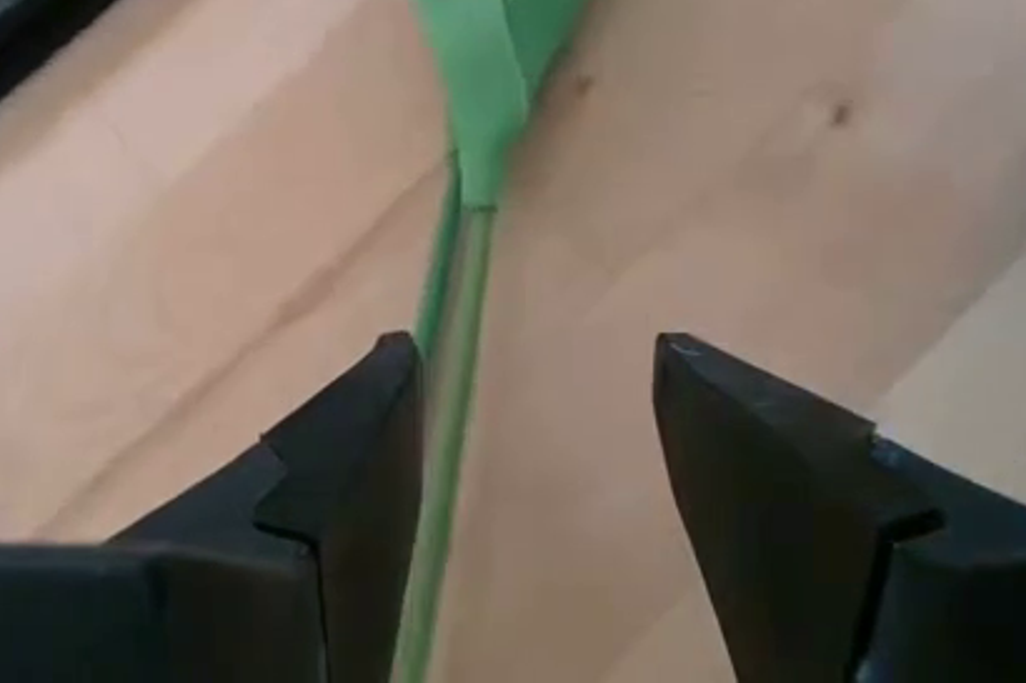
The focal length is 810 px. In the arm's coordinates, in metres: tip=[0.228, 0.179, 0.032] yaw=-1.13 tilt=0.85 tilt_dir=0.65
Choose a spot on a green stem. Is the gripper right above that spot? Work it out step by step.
Green stem: at (449, 406)
Where the gripper would land: (571, 449)
Gap right in the image ≈ -0.023 m
Gap up in the image ≈ 0.010 m
Image right, in the arm's axes = (cos(yaw), sin(yaw)) = (cos(-1.13), sin(-1.13)) = (0.427, -0.904)
Image up, in the arm's axes = (-sin(yaw), cos(yaw)) = (0.904, 0.427)
Move = gap right × image right + gap up × image up = -0.023 × (0.427, -0.904) + 0.010 × (0.904, 0.427) = (-0.001, 0.025) m
Target = tip + move = (0.228, 0.179) + (-0.001, 0.025) = (0.227, 0.204) m
Length of the move = √((-0.001)² + 0.025²) = 0.025 m
Lined up (within 0.02 m)? 0.025 ≥ 0.02, so no
